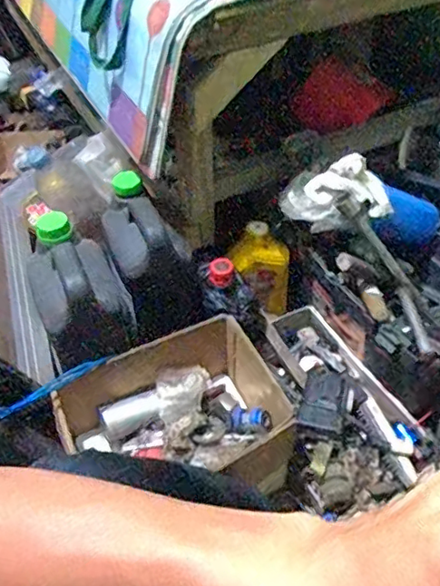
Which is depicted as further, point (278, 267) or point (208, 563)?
point (278, 267)

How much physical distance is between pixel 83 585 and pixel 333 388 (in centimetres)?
62.7

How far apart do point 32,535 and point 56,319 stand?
1.607 feet

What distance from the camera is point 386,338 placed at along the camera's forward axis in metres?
0.803

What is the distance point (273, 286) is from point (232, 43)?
0.446 metres

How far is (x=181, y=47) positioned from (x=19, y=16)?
0.881m

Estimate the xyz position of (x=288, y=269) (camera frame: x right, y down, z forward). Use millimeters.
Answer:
(120, -42, 984)

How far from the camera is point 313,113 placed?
913mm

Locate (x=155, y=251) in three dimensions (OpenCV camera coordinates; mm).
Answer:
(-98, -63, 845)

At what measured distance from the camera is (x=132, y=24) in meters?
0.731

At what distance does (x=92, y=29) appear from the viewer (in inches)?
30.98

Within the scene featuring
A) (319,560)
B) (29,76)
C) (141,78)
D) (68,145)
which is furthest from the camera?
(29,76)

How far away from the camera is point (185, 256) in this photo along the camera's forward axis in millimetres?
865

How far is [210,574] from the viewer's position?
0.873ft

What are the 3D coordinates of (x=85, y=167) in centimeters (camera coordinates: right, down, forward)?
(-23.3, -21.9, 95.1)

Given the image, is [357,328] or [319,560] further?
[357,328]

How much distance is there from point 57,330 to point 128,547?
52.4 centimetres

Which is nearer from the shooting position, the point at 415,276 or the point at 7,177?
the point at 415,276

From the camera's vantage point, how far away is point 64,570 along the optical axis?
0.288m

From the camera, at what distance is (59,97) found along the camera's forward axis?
1.268 m

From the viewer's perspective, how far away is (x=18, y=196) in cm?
116.7

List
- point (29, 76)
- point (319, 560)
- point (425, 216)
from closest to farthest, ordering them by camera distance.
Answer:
1. point (319, 560)
2. point (425, 216)
3. point (29, 76)

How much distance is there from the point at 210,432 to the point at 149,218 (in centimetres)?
32.3
